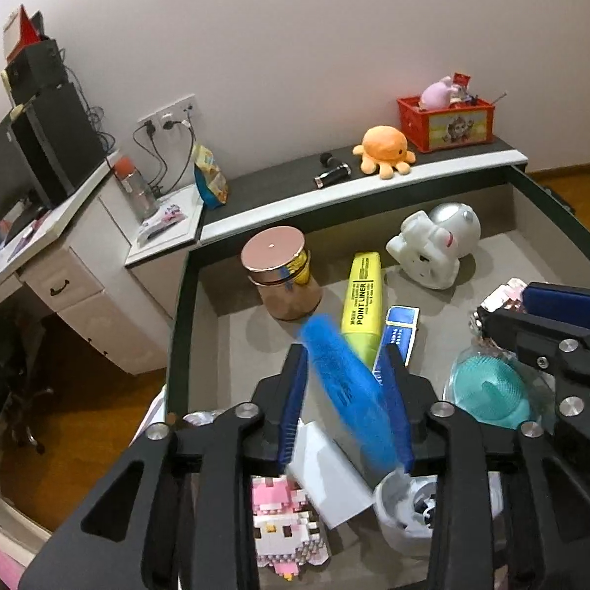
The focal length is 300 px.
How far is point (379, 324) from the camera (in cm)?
18.7
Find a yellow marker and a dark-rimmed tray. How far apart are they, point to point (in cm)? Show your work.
Yellow marker: pixel (362, 305), depth ≈ 19.6 cm
Dark-rimmed tray: pixel (183, 307), depth ≈ 17.7 cm
Difference across the image ≈ 11.6 cm
Depth difference = 19.6 − 17.7 = 1.9 cm
Total distance = √(difference across the image² + depth difference²) = √(11.6² + 1.9²) = 11.8 cm
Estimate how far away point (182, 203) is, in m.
0.964
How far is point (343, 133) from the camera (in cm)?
108.4
